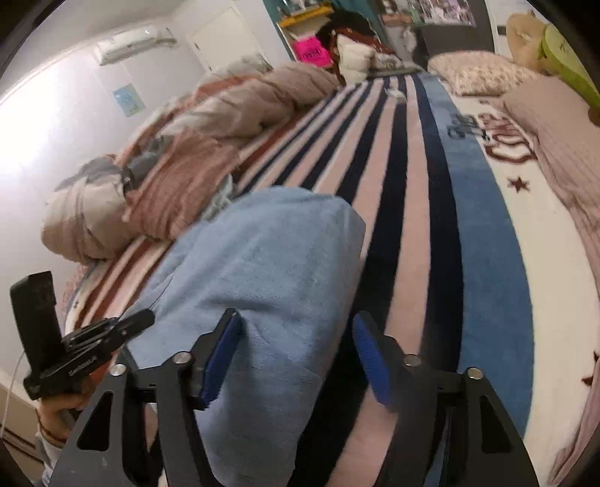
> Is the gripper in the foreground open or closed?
The gripper is open, with a gap between its two fingers.
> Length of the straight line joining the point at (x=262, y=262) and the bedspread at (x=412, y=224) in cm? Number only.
15.7
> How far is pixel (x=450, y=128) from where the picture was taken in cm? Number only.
30.4
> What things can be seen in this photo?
There is a bed with a striped cover, a light blue piece of cloth, rumpled bedding, pillows, a wall-mounted air conditioner, a hand holding a black device, and a black gripper.
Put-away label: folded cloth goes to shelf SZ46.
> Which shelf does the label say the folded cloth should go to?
The label says it should go to shelf SZ46.
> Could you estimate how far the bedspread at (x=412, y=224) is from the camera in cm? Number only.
20.9
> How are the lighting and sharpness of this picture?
The room is lit with a bright glare on the wall at the left, and the picture looks somewhat soft.
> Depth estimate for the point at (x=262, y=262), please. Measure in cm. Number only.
14.1
